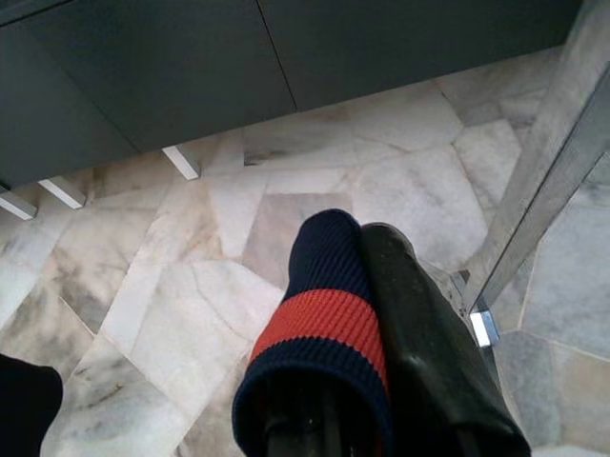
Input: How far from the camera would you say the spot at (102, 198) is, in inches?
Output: 46.1
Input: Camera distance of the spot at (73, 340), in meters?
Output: 0.930
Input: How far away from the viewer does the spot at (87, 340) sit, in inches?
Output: 36.2
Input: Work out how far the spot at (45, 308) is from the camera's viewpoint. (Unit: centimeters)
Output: 100.9
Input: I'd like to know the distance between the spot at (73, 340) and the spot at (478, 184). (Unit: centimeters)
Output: 100.3
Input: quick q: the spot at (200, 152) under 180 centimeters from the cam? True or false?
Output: true
